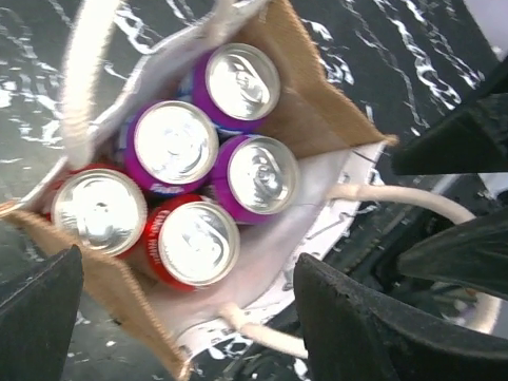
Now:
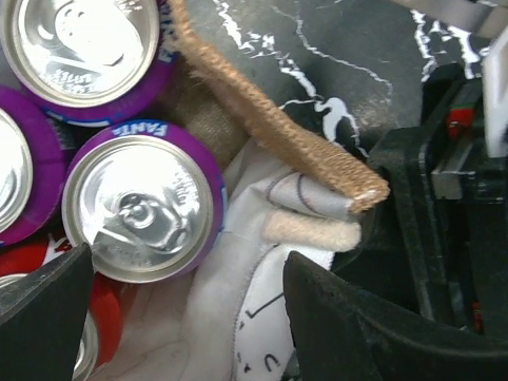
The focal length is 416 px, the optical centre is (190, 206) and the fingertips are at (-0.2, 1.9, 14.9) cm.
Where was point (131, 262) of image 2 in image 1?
[257, 202]
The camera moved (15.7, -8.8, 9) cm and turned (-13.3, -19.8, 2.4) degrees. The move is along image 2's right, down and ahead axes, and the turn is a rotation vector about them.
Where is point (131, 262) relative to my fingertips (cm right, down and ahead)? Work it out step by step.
Match in image 1: (257, 202)
Lens distortion: small
Corrected for the turn = (257, 202) rotated by (13.3, 19.8, -2.4) degrees = (424, 89)
Parallax in x = 424 - 131 = 293 px
Pixels from centre = 424 - 190 = 234 px
Depth = (focal length × move right - pixels from centre × move ahead) / parallax = (416 × 15.7 - 234 × 9) / 293 = (6531.2 - 2106) / 293 = 4425.2 / 293 = 15.1 cm
Right of the camera = (x - centre x) × depth / focal length = (131 - 190) × 15.1 / 416 = -2.1 cm
Down from the camera = (y - centre y) × depth / focal length = (262 - 206) × 15.1 / 416 = 2.0 cm
Offset = (right, down, depth) - fingertips = (-2.1, 2.0, 15.1) - (-0.2, 1.9, 14.9) = (-1.9, 0.1, 0.2) cm
Between the fingers? yes
